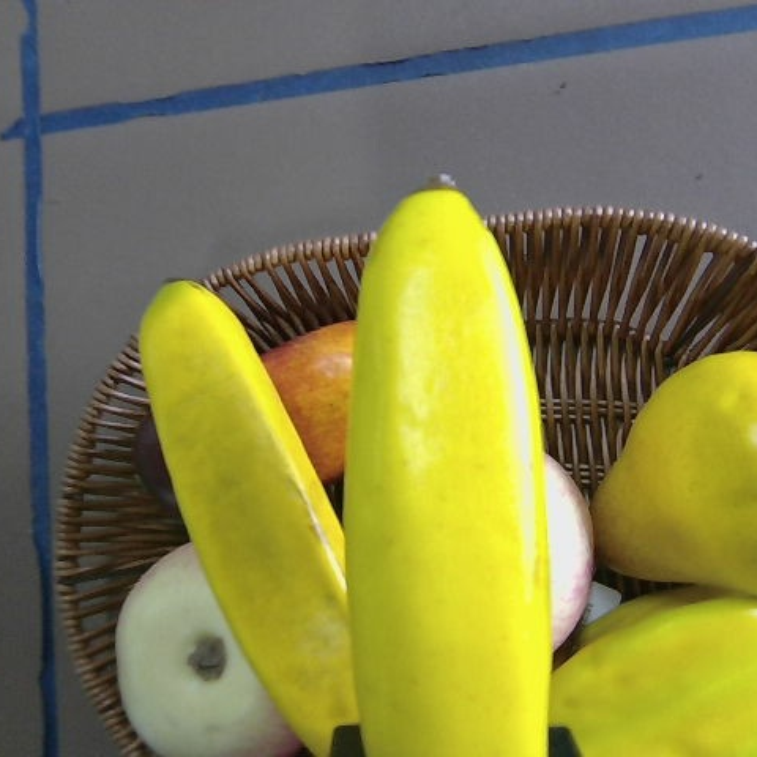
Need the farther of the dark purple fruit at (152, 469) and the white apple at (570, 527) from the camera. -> It's the dark purple fruit.
